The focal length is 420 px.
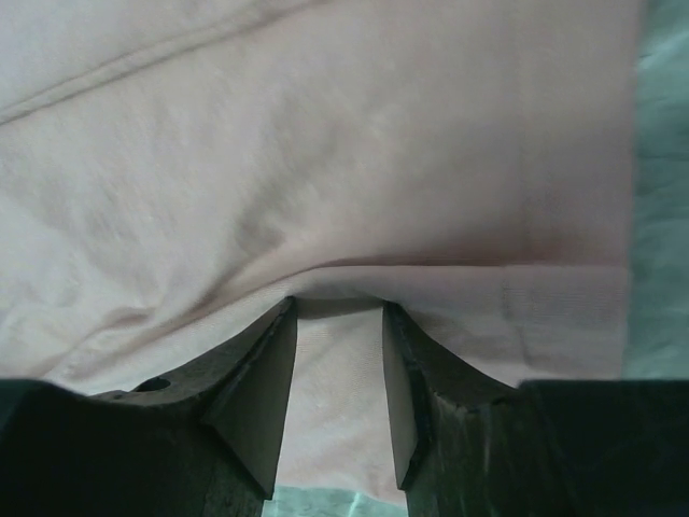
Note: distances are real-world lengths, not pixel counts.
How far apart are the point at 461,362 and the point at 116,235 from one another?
0.153m

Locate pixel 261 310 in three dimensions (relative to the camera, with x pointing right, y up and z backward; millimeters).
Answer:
(-35, -20, -159)

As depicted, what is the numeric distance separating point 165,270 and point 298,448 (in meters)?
0.101

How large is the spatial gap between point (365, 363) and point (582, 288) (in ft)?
0.267

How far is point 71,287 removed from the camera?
0.198 metres

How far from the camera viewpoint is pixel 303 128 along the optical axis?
0.132m

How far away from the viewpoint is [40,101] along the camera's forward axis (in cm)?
16.5

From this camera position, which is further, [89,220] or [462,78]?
[89,220]

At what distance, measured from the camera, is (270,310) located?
0.132 metres

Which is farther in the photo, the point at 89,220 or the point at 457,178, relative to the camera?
the point at 89,220

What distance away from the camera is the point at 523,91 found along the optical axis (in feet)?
0.354

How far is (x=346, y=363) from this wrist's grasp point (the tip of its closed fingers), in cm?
3.0

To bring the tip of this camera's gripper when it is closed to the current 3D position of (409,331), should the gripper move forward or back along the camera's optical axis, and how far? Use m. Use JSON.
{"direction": "back", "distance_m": 0.039}

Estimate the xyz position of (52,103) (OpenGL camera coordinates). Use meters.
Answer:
(-0.117, 0.059, -0.163)

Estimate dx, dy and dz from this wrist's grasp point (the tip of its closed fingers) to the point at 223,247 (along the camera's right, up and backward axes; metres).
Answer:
(-0.043, 0.022, -0.009)

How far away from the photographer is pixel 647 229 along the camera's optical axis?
11.2 cm

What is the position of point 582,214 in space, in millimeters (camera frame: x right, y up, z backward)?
(63, 11, -116)

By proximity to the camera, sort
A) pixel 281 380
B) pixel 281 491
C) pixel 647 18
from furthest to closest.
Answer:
pixel 281 491 → pixel 281 380 → pixel 647 18

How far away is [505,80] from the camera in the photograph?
0.108 metres

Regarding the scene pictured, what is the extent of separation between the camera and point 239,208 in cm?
15.0

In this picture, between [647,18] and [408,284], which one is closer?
[647,18]

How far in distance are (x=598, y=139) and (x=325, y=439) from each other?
156mm

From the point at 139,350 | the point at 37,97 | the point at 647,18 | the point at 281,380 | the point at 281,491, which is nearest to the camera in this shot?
the point at 647,18

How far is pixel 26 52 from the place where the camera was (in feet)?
0.515

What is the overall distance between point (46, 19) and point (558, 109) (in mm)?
171

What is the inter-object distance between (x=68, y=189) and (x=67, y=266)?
3.8 cm

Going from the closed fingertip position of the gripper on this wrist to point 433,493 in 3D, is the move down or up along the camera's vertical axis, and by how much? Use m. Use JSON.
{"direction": "down", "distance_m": 0.019}
